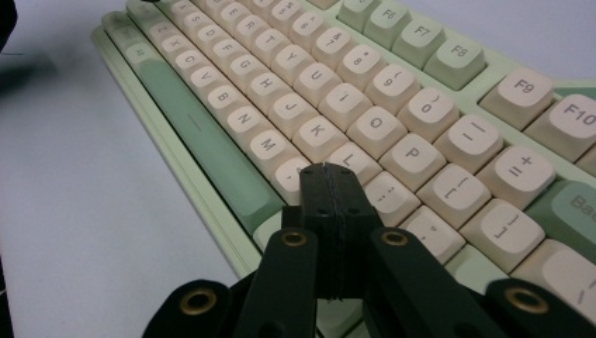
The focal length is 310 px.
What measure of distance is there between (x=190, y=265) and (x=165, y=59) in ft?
0.385

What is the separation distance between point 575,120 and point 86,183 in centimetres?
22.3

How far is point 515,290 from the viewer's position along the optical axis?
2.12 inches

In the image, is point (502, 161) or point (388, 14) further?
point (388, 14)

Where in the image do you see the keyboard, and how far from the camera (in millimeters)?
(338,85), 137 millimeters

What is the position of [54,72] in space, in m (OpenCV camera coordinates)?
(-0.183, -0.072, 0.228)

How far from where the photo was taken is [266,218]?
11.3 cm

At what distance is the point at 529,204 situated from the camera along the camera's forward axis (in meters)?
0.101

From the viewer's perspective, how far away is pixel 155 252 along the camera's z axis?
0.468ft

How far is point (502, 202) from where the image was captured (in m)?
0.099

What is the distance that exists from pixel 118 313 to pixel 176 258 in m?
0.032

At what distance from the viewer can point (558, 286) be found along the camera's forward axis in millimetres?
85

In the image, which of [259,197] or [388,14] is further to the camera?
[388,14]

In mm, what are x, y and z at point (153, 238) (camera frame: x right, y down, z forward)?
(-69, 34, 146)

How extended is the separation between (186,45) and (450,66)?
5.37 inches

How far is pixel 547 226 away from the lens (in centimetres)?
9.4

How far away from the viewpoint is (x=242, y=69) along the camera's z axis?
15.1cm

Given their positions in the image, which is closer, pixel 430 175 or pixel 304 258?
pixel 304 258
